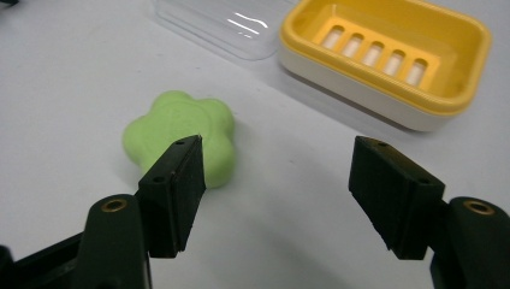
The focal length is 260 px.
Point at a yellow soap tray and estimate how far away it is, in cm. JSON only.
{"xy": [393, 52], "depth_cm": 20.8}
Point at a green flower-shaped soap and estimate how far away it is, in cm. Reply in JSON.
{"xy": [181, 117], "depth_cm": 14.6}
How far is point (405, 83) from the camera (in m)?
0.155
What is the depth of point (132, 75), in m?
0.207
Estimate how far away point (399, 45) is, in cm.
20.9
